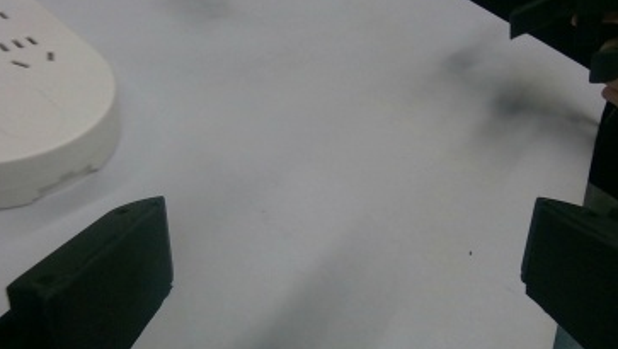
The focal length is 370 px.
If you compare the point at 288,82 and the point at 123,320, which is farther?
the point at 288,82

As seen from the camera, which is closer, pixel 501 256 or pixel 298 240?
pixel 298 240

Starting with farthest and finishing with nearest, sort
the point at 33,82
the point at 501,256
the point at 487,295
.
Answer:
the point at 501,256 → the point at 487,295 → the point at 33,82

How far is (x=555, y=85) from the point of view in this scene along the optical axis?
0.43 metres

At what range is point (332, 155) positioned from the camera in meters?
0.25

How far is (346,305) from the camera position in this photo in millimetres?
181

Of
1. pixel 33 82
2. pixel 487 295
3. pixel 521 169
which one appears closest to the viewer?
pixel 33 82

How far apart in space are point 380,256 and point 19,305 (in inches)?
6.88

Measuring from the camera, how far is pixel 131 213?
3.08 inches

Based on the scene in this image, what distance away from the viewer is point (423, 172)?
263 mm

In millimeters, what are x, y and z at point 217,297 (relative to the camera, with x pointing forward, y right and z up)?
(165, -42, -55)

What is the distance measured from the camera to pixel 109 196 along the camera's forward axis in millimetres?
181

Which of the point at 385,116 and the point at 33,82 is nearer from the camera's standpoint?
the point at 33,82

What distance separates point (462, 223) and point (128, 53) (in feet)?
0.82

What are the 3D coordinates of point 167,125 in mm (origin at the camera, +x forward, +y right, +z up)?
(221, -84, 29)

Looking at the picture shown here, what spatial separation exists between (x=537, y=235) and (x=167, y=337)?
13.8cm

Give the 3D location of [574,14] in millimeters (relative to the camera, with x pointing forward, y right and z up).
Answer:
(308, 221, 133)

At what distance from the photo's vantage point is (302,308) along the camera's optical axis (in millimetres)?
173

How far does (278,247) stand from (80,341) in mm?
133

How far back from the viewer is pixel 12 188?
15.1cm

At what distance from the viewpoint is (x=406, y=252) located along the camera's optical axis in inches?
8.37

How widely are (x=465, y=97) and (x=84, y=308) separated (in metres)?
0.36

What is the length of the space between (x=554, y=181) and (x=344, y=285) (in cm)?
22.7
